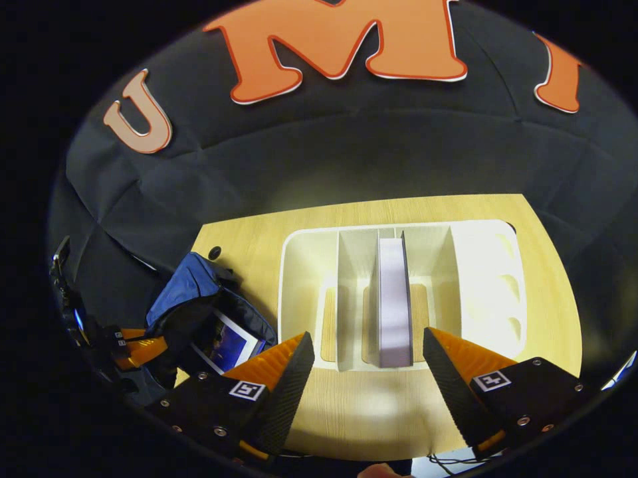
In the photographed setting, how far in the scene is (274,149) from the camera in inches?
15.41

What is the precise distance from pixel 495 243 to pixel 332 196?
41.1cm

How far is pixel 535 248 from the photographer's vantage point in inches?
13.22

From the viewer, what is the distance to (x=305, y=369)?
0.375 feet

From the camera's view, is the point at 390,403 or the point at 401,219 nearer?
the point at 390,403

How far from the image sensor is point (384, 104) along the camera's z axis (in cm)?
27.1

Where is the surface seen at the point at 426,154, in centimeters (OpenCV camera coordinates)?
(21.3, -20.4, 36.7)

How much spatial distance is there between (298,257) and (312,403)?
0.340m

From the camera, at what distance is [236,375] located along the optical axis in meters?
0.083

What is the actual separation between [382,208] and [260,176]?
1.070ft

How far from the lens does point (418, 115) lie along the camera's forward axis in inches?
10.99

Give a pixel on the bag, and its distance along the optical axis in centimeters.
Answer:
(187, 293), 43.6 centimeters

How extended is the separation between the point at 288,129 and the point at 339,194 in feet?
0.818

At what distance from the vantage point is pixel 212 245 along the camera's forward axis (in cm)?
64.7

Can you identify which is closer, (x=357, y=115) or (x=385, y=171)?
(x=357, y=115)

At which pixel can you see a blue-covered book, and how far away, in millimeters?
(227, 342), 393 millimeters

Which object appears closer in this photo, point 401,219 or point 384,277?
point 384,277

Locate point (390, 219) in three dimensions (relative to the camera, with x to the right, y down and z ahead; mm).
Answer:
(181, -58, 520)

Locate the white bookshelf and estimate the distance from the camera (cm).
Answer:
[304,279], 38.8 cm

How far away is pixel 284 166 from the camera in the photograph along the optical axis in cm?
44.3
